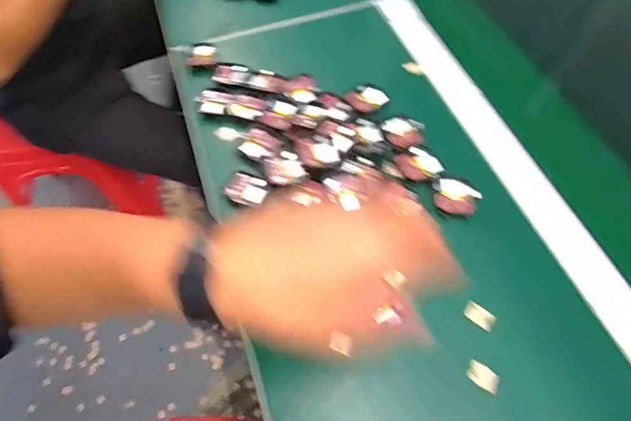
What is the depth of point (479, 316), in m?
0.352
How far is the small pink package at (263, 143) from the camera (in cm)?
45.2
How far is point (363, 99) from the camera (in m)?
0.474
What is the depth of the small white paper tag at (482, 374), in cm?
33.1
